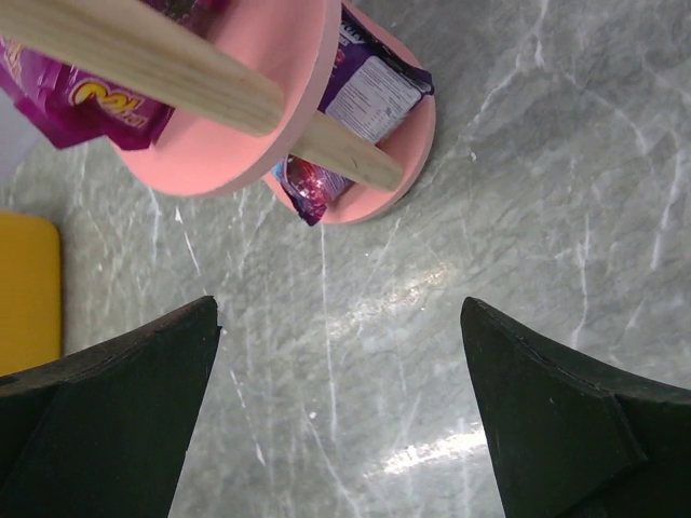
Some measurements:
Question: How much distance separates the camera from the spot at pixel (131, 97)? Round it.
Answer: It's roughly 22 cm from the lens.

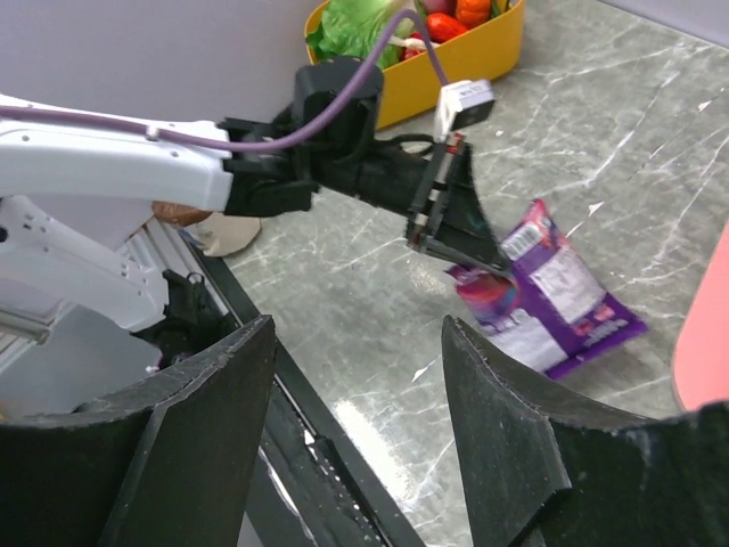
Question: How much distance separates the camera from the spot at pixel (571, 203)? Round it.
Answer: It's roughly 57 cm from the lens.

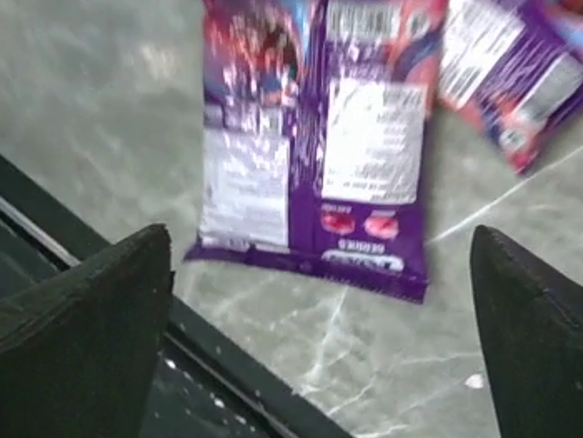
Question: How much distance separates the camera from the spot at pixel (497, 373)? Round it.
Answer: It's roughly 12 cm from the lens.

